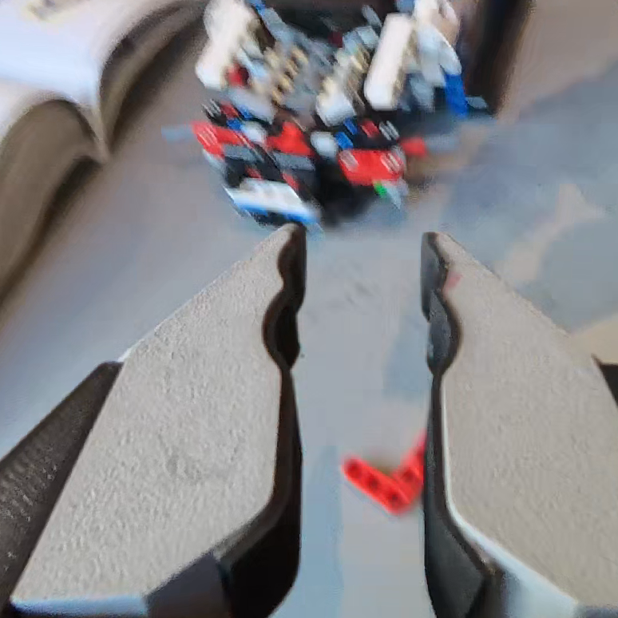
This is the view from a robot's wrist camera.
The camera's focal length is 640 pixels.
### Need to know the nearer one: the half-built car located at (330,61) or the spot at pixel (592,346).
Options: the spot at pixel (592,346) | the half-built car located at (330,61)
the spot at pixel (592,346)

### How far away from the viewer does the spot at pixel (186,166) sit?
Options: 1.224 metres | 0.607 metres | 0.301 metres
0.301 metres

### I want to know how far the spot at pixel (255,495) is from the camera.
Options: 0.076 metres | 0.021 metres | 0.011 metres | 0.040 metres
0.076 metres

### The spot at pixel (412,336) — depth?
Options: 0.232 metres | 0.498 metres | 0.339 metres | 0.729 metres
0.232 metres

